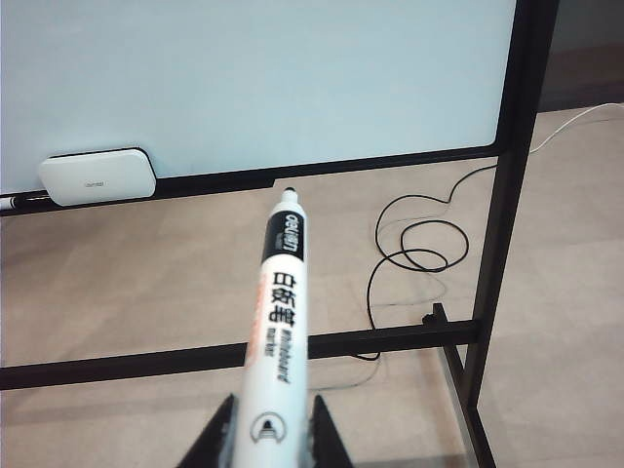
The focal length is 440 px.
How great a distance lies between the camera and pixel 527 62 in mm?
469

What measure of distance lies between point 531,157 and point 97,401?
1.717 m

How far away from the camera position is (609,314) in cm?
114.2

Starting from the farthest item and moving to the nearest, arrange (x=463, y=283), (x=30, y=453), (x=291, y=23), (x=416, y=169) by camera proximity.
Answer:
(x=416, y=169), (x=463, y=283), (x=30, y=453), (x=291, y=23)

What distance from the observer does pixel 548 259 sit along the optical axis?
132.1cm

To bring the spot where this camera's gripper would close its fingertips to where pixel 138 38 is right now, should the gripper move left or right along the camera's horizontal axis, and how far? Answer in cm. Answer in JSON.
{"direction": "left", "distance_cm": 17.5}

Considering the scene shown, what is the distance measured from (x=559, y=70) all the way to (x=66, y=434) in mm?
2229

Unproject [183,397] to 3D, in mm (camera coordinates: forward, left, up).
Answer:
(1097, 330, -406)

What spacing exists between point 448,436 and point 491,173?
3.619 feet

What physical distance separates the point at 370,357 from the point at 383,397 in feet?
0.377

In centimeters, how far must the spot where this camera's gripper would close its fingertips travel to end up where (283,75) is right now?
44.3

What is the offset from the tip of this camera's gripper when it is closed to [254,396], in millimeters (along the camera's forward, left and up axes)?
(-4, 4, 3)

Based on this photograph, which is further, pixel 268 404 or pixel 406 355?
pixel 406 355

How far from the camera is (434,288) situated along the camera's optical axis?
4.216 ft

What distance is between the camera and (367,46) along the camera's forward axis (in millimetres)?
469

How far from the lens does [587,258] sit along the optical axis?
4.288 ft

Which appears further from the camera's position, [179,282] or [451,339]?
[179,282]

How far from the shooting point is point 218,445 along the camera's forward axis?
80 mm

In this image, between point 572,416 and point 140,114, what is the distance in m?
1.011

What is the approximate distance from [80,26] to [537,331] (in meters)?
1.144

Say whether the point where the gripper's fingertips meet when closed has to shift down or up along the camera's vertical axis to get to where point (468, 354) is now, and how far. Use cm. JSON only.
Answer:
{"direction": "down", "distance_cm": 18.5}

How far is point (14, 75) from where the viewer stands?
0.476 m

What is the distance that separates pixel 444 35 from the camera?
0.464m

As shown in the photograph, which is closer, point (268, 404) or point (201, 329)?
point (268, 404)

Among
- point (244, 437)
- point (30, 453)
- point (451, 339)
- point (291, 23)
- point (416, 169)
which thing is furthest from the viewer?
point (416, 169)

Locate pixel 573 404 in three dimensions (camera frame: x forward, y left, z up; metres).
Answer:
(0.967, -0.557, -0.373)

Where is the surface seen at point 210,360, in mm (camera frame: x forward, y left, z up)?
(771, 186, -221)
